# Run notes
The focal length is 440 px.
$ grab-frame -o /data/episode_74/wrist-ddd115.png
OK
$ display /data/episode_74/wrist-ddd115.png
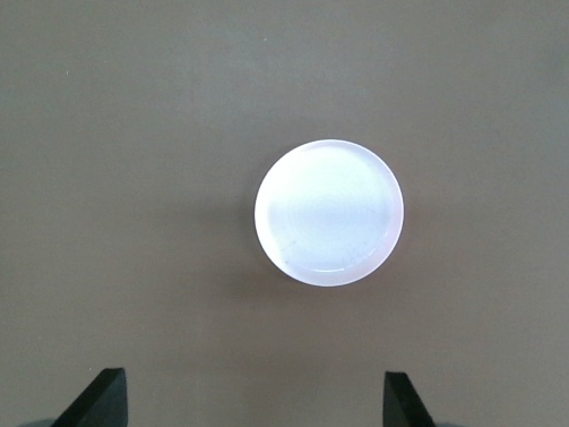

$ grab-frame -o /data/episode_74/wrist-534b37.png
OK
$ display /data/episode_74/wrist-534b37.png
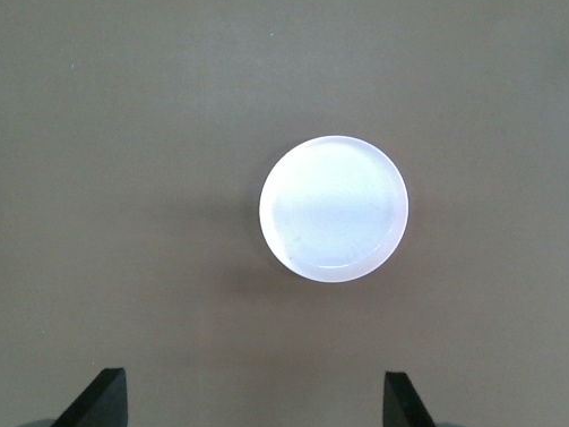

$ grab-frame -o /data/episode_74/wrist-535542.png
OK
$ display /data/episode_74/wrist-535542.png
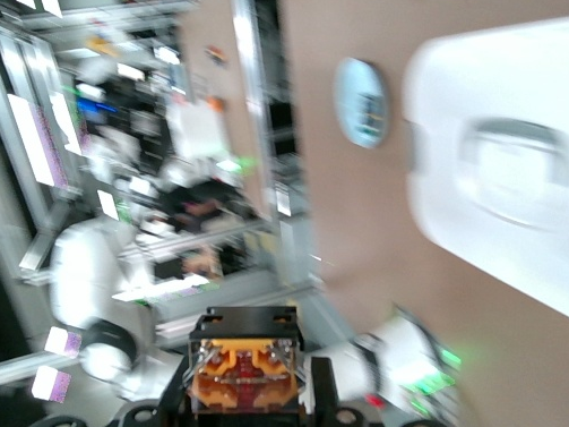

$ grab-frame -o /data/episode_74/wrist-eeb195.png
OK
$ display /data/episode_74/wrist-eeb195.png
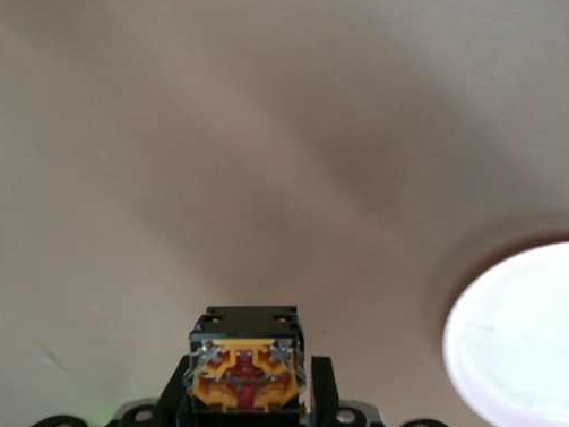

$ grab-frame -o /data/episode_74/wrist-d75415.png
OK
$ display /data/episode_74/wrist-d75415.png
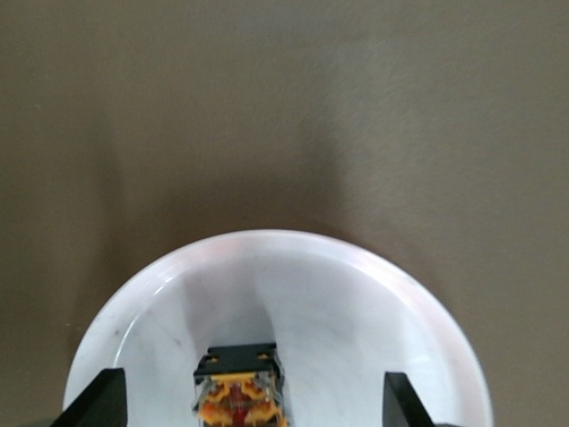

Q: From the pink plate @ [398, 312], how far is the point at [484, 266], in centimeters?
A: 4.4 cm
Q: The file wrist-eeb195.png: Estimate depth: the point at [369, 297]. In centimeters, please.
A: 37.4 cm
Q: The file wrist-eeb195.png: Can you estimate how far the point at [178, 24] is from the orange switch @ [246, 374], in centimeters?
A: 29.4 cm
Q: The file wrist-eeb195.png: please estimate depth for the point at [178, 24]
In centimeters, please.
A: 34.0 cm
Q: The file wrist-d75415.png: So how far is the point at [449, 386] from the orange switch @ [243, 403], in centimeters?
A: 9.0 cm
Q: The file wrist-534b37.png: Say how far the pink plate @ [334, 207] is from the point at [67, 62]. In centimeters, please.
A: 36.8 cm
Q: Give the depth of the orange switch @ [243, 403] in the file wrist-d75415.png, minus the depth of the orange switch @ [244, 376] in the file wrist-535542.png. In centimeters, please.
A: 4.2 cm
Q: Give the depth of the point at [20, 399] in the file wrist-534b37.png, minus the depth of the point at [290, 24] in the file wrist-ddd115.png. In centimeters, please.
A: 8.4 cm
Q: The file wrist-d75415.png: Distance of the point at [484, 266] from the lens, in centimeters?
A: 19.1 cm
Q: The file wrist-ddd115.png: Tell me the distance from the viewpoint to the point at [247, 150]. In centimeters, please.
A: 54.7 cm
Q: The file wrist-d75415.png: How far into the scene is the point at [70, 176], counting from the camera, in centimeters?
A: 19.5 cm
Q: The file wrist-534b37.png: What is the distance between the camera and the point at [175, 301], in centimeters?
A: 58.2 cm
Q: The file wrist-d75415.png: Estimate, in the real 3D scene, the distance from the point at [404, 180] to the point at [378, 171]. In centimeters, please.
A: 1.2 cm
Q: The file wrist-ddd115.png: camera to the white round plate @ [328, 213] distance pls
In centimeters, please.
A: 55.9 cm
